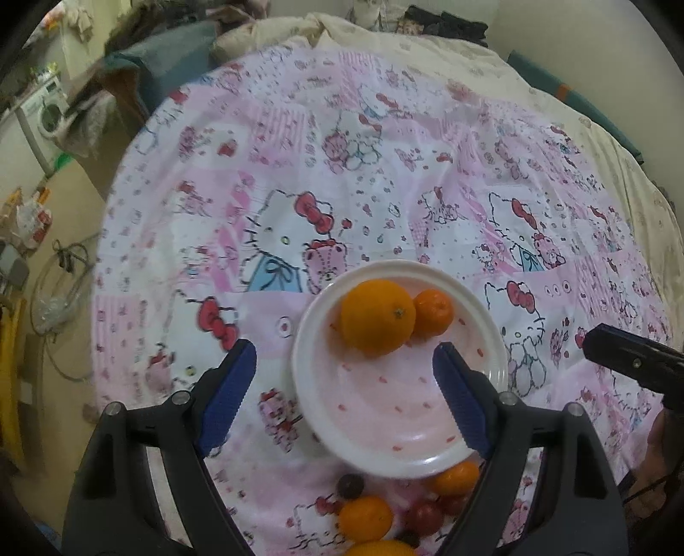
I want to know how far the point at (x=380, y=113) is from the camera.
Looks like 417 millimetres.
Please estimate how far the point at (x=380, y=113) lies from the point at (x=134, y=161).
~409 millimetres
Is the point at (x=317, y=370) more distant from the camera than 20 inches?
no
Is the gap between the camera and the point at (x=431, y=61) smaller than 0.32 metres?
no
